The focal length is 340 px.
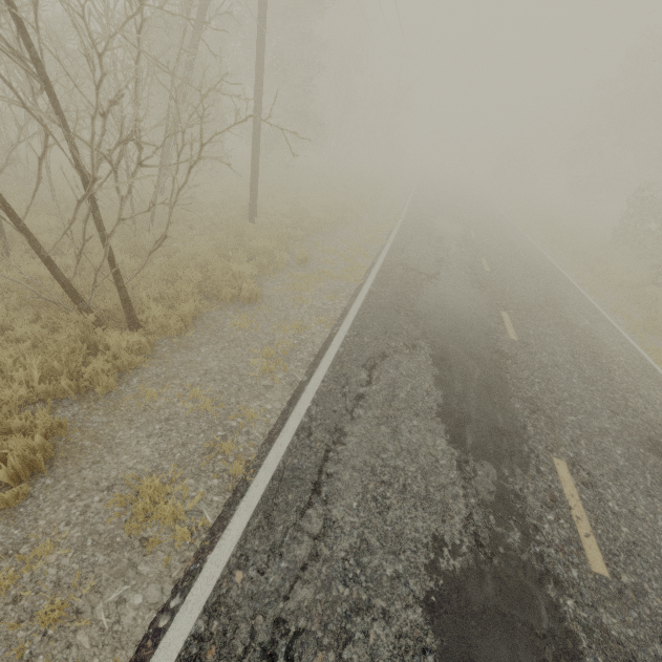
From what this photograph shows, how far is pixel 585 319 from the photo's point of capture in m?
9.74

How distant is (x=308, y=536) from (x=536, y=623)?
2.14m

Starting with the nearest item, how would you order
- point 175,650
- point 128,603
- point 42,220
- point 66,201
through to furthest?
point 175,650
point 128,603
point 42,220
point 66,201

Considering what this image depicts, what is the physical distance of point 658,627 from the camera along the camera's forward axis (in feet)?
10.3

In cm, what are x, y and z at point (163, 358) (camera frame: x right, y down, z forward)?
(-270, 43, 540)

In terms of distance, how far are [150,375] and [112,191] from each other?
10.6 meters

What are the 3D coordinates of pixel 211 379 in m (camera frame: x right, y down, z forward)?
(-1.85, 0.74, 5.20)

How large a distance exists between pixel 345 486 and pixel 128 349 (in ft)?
12.8

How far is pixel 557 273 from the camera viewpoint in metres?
13.7

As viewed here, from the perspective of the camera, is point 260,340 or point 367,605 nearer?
point 367,605

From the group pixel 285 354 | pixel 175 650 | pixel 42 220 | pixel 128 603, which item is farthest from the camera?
pixel 42 220

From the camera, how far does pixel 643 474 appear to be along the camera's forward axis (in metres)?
4.79

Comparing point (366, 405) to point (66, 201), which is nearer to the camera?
point (366, 405)

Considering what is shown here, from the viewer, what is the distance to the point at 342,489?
12.5 feet

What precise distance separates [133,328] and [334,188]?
1737 centimetres

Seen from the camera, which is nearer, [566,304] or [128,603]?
[128,603]

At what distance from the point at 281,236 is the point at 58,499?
8030mm

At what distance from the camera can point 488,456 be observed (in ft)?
14.8

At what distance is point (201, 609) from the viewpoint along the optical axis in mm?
2738

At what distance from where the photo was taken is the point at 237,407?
15.6 ft

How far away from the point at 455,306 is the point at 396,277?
6.60ft

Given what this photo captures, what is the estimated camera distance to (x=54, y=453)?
3.74 metres
